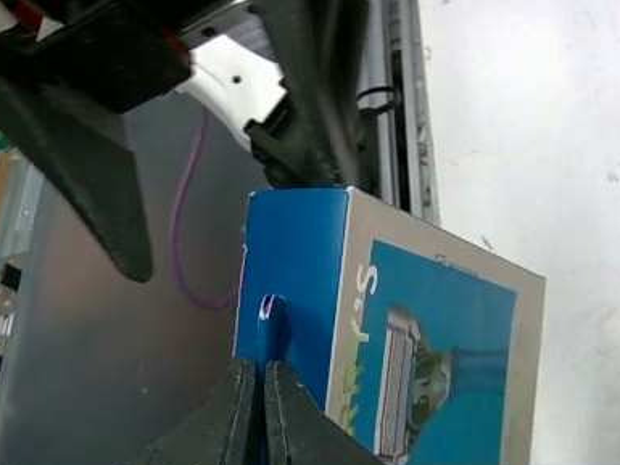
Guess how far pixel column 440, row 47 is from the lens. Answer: 65.7 cm.
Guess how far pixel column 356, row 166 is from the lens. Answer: 21.1 cm.
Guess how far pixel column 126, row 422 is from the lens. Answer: 61.4 cm.
